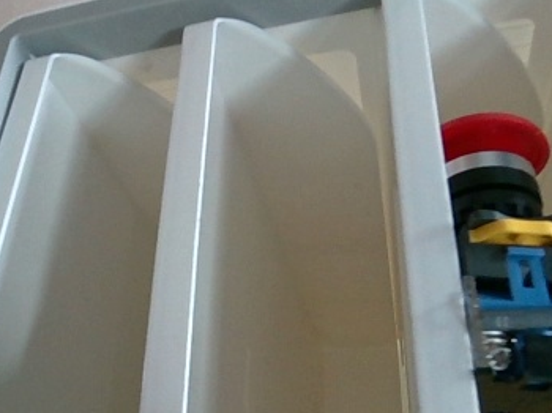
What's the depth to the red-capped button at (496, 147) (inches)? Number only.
6.9

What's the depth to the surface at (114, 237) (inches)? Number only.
9.9

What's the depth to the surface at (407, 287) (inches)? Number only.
5.9

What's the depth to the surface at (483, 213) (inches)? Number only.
6.0

